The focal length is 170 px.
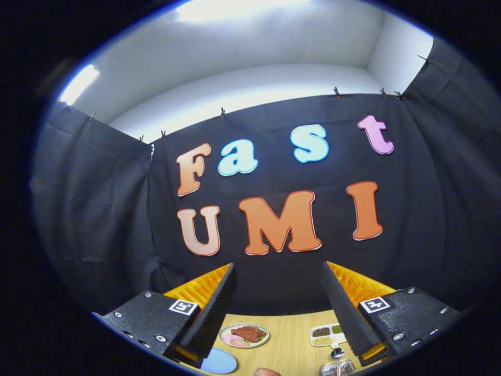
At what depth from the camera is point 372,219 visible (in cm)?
60.9

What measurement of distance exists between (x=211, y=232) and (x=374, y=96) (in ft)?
4.658

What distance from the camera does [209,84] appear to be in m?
1.786

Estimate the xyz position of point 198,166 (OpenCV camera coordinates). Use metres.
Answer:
(-0.322, -0.147, 1.002)

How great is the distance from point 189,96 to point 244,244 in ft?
6.858

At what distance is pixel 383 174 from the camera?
2.084 ft

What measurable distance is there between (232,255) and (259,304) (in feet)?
1.100

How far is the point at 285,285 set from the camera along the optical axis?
0.658 metres

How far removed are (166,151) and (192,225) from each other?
2.247 ft

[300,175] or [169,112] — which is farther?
[169,112]

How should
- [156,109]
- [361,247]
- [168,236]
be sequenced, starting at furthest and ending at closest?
1. [156,109]
2. [168,236]
3. [361,247]

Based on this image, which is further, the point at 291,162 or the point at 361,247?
the point at 291,162

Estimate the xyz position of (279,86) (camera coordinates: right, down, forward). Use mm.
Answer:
(240, -1202, 1449)

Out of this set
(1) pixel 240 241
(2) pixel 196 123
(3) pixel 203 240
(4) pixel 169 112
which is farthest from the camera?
(4) pixel 169 112

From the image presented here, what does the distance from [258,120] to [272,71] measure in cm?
127.3

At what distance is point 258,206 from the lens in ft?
2.607

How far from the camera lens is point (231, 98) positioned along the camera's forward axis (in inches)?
61.50

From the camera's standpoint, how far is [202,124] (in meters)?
1.131

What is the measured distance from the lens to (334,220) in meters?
0.667

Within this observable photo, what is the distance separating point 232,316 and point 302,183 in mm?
823

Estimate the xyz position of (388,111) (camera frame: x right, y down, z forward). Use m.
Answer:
(0.818, -0.573, 0.696)

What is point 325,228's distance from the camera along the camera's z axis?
2.200ft

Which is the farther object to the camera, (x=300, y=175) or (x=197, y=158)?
(x=197, y=158)
